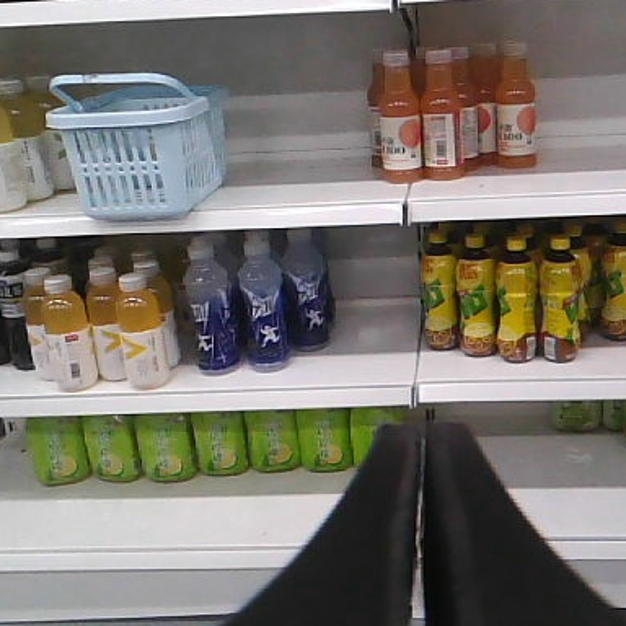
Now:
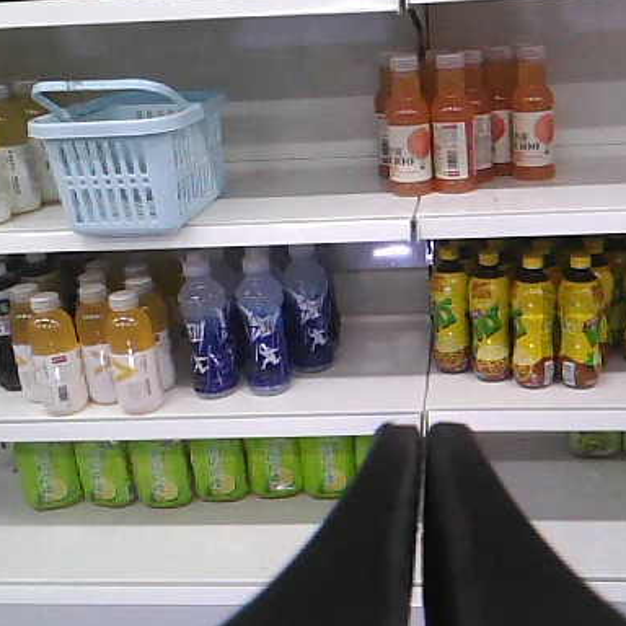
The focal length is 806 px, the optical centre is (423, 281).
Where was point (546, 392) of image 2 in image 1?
[529, 365]
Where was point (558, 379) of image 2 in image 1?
[540, 353]
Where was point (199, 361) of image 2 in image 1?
[203, 339]
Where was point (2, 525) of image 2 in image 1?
[14, 499]
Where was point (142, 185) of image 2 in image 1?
[153, 171]
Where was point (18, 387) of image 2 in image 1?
[31, 366]
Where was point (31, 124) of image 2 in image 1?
[50, 115]
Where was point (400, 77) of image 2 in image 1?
[392, 72]
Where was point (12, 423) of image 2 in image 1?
[25, 399]
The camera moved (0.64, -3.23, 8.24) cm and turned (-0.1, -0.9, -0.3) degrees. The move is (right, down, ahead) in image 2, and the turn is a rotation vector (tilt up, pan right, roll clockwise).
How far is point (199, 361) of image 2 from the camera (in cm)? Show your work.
In image 1: (203, 339)
Lens distortion: small
With the camera's turn undone = (203, 339) rotated by (0.1, 0.9, 0.3) degrees = (216, 336)
Shift in y = 336 − 361 = -25 px
Pixels from centre = 336 − 281 = 55 px
Depth = (focal length × move down − pixels from centre × move ahead) ÷ shift = (806 × (-3.23) − 55 × 8.24) ÷ (-25) = (-2603.38 − 453.2) ÷ (-25) = -3056.58 ÷ (-25) = 122.3 cm
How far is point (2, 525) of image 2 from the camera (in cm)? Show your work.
In image 1: (14, 499)
Lens distortion: small
With the camera's turn undone = (14, 499) rotated by (0.1, 0.9, 0.3) degrees = (29, 494)
Shift in y = 494 − 525 = -31 px
Pixels from centre = 494 − 281 = 213 px
Depth = (focal length × move down − pixels from centre × move ahead) ÷ shift = (806 × (-3.23) − 213 × 8.24) ÷ (-31) = (-2603.38 − 1755.12) ÷ (-31) = -4358.5 ÷ (-31) = 140.6 cm
